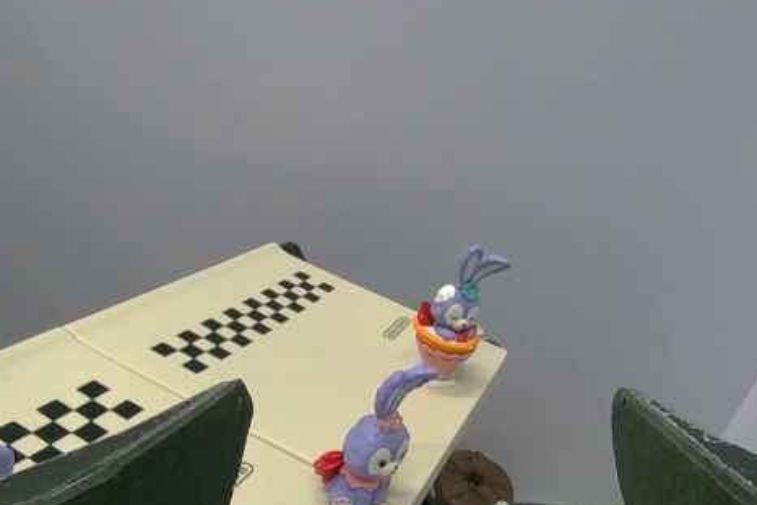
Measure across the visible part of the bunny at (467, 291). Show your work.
Actual span ~ 6.5 cm
Edges: (443, 339), (486, 254)
Span in the image = sqrt((486 - 443)**2 + (339 - 254)**2) = 95 px
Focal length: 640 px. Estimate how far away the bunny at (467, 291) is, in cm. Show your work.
Depth = focal length * actual span / span in the image = 640 * 6.5 / 95 = 43.8 cm
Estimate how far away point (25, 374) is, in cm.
34.6
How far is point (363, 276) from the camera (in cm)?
82.9
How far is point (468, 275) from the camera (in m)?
0.44
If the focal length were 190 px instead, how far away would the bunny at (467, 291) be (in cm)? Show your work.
Depth = focal length * actual span / span in the image = 190 * 6.5 / 95 = 13.0 cm
